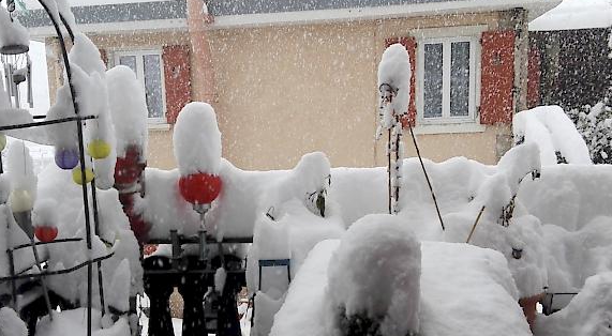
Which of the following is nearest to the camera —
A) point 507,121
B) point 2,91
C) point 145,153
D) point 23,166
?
point 2,91

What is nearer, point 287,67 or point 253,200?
point 253,200

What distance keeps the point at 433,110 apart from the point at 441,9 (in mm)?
1432

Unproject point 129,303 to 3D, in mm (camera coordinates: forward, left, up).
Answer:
(2662, 846, -648)

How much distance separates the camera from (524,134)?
7.64m

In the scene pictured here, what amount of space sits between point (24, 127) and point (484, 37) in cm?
675

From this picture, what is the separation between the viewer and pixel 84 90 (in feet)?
6.79

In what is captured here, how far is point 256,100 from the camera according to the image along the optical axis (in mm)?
8283

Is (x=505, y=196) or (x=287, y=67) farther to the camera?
(x=287, y=67)

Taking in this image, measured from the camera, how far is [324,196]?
114 inches

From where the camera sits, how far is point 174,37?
817 cm

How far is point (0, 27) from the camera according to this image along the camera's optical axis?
1992mm

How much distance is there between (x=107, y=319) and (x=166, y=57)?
6.22 metres

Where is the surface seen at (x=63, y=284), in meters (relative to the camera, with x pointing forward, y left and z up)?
(2.64, 1.15, -0.55)

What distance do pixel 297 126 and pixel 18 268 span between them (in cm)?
612

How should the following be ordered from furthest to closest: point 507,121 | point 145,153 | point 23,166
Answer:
point 507,121 → point 145,153 → point 23,166

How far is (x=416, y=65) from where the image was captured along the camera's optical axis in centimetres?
782

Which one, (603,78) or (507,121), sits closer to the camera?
(507,121)

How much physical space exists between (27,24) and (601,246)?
25.0ft

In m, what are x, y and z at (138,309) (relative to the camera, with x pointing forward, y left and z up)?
(3.17, 0.95, -0.81)

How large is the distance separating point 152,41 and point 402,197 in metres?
6.25

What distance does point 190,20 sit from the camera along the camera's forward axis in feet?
24.9

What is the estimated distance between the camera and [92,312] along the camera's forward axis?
94.5 inches
